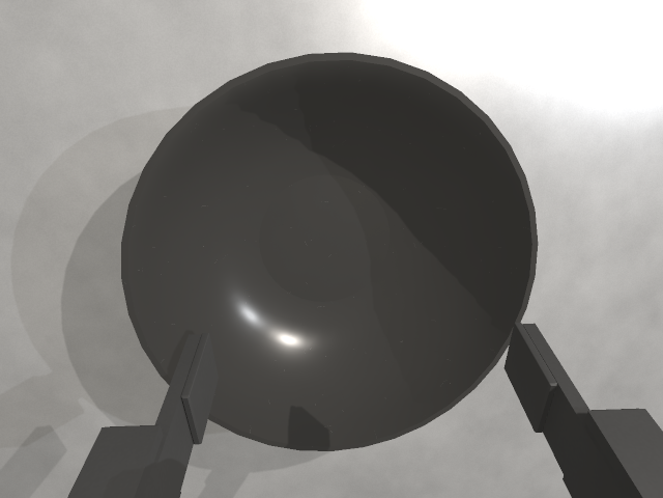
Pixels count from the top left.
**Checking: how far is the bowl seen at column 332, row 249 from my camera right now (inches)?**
11.0

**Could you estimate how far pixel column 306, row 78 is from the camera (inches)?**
8.2

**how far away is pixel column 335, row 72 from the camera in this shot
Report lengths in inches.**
8.1

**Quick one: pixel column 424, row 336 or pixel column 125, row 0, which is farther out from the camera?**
pixel column 424, row 336

